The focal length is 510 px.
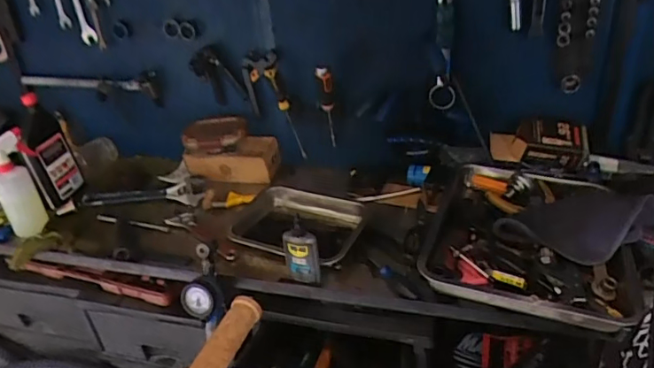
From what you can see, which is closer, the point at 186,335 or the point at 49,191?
the point at 186,335

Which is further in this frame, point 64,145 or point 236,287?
point 64,145

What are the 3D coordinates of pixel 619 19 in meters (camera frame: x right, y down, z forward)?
(0.505, -0.285, 0.871)

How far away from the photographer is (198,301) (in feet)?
2.772

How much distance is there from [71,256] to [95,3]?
22.87 inches

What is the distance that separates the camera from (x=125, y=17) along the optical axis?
1.127m

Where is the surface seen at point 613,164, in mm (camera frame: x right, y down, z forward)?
(550, -37, 971)

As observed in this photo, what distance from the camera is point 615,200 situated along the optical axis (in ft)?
2.820

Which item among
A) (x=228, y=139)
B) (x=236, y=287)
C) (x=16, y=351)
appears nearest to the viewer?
(x=236, y=287)

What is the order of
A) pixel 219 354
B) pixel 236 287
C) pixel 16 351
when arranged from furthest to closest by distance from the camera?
pixel 16 351, pixel 236 287, pixel 219 354

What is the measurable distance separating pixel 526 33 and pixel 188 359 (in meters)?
0.937

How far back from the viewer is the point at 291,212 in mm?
1091

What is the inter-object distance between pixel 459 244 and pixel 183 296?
464mm

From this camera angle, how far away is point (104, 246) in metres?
1.028

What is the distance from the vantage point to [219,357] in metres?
0.520

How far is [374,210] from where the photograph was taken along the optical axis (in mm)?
1020

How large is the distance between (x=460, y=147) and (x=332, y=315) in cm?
44.7

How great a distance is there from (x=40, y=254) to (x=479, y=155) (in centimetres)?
91.5

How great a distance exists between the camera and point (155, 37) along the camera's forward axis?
1151mm

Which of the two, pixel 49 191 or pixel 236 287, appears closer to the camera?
pixel 236 287

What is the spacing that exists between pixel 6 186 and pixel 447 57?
3.090 ft

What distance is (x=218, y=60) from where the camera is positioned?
114.5 centimetres

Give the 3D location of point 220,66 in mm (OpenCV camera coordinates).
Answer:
(-243, -267, 1149)
